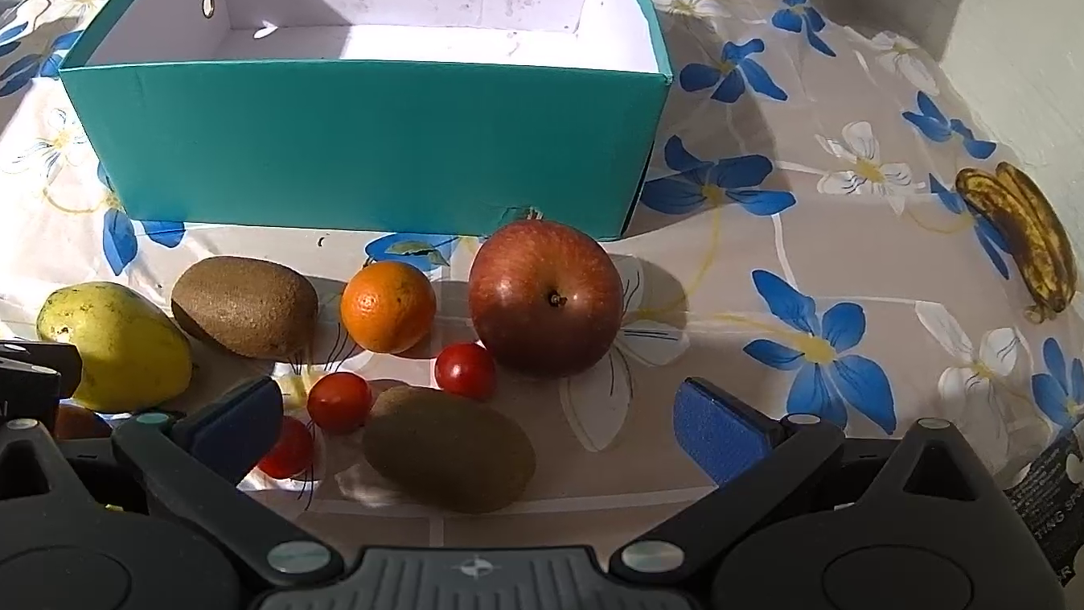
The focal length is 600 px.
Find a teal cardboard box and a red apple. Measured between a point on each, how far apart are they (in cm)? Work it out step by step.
Teal cardboard box: pixel (457, 65), depth: about 23.1 cm
Red apple: pixel (546, 308), depth: about 23.7 cm
Offset in the image plane: about 10.2 cm
Depth offset = 23.7 - 23.1 = 0.6 cm
Total distance = sqrt(offset in the image plane^2 + depth offset^2) = sqrt(10.2^2 + 0.6^2) = 10.2 cm
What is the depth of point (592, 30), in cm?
40.4
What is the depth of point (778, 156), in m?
0.370
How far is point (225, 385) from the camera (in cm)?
25.5
